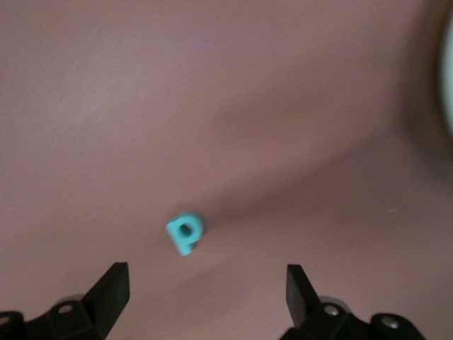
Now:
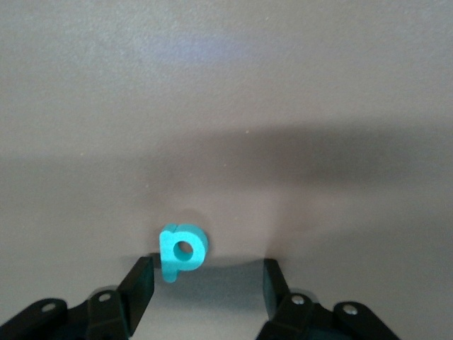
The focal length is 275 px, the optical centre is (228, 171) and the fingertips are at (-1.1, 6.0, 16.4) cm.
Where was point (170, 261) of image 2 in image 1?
[181, 240]
